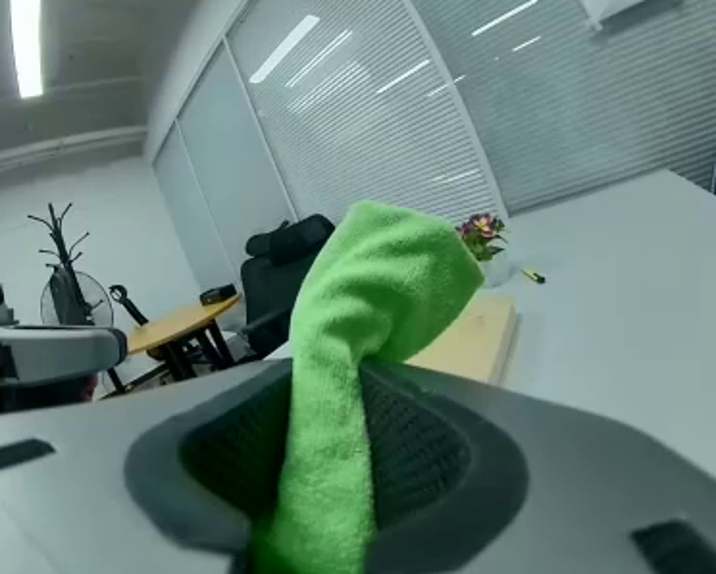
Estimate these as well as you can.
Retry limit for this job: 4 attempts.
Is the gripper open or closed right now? The gripper looks closed, pinching the material between its jaws.
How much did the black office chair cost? I can't tell the chair's price from the photo.
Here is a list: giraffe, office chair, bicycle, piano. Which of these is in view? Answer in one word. Chair
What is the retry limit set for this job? 4 attempts
nearer the camera? the cloth at pixel (341,405) or the spot at pixel (131,382) cloth at pixel (341,405)
